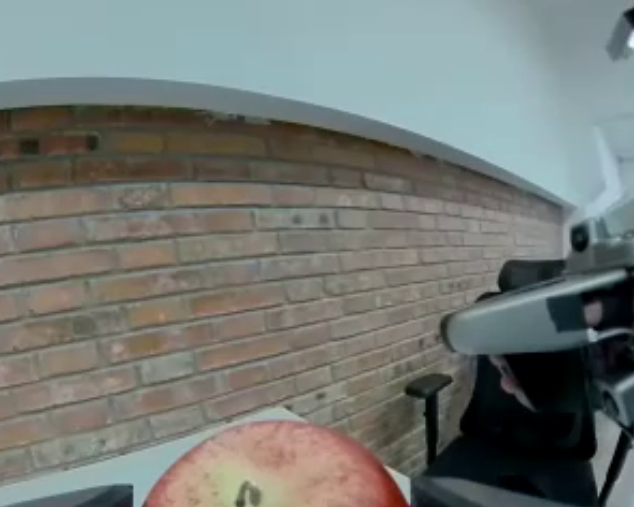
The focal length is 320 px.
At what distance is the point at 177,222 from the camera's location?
62.3 cm

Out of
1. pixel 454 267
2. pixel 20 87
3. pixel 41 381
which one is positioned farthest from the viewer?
pixel 454 267

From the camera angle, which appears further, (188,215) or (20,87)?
(188,215)

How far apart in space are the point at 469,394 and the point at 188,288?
1.23 metres

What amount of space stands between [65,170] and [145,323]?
1.063ft

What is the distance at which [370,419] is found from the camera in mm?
894

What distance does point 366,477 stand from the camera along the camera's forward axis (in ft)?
0.27

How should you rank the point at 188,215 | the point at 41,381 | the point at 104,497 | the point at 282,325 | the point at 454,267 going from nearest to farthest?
the point at 104,497
the point at 41,381
the point at 188,215
the point at 282,325
the point at 454,267

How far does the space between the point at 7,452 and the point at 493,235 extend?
184.4 cm

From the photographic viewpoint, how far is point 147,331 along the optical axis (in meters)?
0.56

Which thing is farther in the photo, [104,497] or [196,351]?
[196,351]

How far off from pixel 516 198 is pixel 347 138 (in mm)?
1296

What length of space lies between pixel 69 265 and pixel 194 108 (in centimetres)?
38.8

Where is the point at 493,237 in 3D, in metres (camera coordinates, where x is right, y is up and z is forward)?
(0.825, 0.102, 1.485)

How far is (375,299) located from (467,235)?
24.68 inches

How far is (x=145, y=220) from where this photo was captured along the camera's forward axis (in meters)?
0.58

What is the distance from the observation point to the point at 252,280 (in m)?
0.71

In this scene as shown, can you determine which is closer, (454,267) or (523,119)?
(454,267)

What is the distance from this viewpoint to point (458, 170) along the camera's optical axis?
1.31 metres

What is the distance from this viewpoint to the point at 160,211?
0.60 m

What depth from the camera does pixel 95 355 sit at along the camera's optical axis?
48.9 cm

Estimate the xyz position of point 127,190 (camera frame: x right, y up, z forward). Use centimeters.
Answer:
(-35.2, 13.5, 56.9)

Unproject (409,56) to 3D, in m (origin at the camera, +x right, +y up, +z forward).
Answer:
(0.278, 0.593, 0.943)
